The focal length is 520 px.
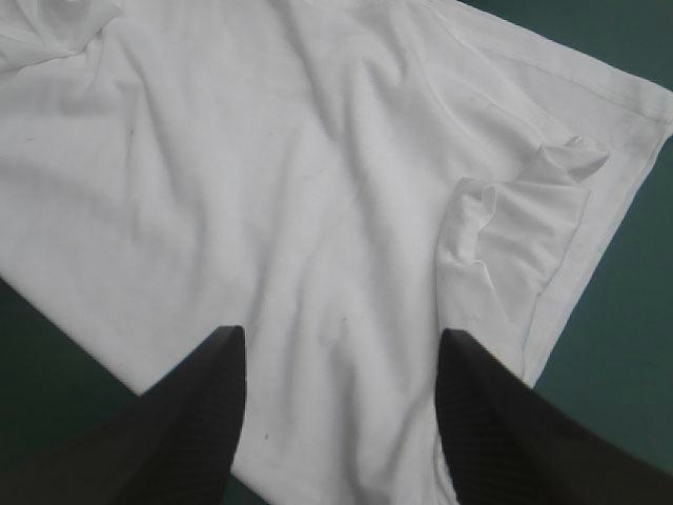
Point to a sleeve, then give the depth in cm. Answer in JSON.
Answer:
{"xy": [526, 210], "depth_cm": 32.0}

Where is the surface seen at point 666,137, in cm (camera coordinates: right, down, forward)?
(20.4, -5.6, 32.4)

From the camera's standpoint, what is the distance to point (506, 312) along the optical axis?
30.4cm

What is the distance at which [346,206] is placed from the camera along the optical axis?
0.333 meters

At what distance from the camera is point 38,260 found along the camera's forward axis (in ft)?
1.139

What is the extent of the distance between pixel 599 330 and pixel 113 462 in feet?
0.952

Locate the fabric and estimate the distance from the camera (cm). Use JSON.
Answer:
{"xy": [294, 210], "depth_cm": 33.6}

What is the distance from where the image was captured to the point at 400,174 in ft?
1.092

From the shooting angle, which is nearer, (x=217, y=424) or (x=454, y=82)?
(x=217, y=424)

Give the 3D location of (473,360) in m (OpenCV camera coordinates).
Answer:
(0.027, 0.026, 0.101)

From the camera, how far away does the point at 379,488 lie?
28.5 centimetres

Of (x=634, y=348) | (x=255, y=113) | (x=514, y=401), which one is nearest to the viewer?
(x=514, y=401)

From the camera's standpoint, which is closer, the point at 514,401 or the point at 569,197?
the point at 514,401

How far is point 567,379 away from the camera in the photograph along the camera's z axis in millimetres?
290

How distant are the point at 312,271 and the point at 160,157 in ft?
0.447

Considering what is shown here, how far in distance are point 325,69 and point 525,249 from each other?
18.0 cm

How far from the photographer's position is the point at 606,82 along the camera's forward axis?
340 mm

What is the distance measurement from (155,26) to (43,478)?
1.282 ft

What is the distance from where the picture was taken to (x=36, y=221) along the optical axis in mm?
356
